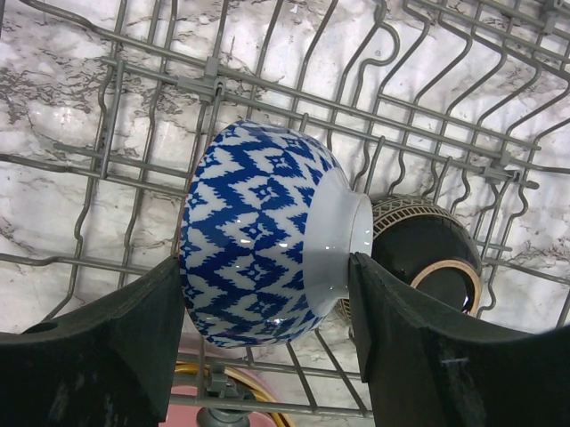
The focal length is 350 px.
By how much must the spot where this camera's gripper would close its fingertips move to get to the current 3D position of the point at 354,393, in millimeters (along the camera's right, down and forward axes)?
(45, 85, 55)

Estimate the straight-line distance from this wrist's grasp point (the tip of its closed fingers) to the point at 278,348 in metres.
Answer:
0.150

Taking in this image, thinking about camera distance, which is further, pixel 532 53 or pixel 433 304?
pixel 532 53

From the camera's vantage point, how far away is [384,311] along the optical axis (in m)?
0.105

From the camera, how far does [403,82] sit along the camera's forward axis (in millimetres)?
254

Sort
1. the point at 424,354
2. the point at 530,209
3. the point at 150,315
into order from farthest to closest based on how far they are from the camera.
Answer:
the point at 530,209 > the point at 150,315 > the point at 424,354

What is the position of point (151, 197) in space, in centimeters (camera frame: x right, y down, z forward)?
(-9.1, -1.2, 23.3)

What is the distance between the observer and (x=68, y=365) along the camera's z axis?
0.066 metres

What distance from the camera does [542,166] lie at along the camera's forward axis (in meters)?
0.292

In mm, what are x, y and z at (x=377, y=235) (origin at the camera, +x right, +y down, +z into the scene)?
(58, 12, 225)

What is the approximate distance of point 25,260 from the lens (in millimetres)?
221

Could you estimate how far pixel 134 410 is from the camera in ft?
0.306

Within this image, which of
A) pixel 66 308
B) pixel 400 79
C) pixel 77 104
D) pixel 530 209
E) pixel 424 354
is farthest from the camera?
pixel 530 209

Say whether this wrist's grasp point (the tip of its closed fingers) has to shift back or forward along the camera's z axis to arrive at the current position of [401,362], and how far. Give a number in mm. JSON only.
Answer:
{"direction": "back", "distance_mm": 58}

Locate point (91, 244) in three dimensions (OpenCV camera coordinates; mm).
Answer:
(-130, 19, 229)

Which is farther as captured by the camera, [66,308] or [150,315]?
[66,308]

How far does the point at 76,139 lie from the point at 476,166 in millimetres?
287

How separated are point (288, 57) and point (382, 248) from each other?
0.142m

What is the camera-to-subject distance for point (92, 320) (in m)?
0.080

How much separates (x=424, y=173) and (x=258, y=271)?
7.56 inches

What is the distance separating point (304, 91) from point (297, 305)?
15.9 centimetres

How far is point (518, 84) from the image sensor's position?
0.275 m

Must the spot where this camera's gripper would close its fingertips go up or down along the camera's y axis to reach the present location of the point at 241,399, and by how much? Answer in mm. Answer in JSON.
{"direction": "down", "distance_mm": 71}

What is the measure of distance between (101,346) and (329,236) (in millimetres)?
89

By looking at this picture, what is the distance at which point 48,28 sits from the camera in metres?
0.203

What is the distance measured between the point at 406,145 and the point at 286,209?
0.168m

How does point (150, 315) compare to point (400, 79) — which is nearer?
point (150, 315)
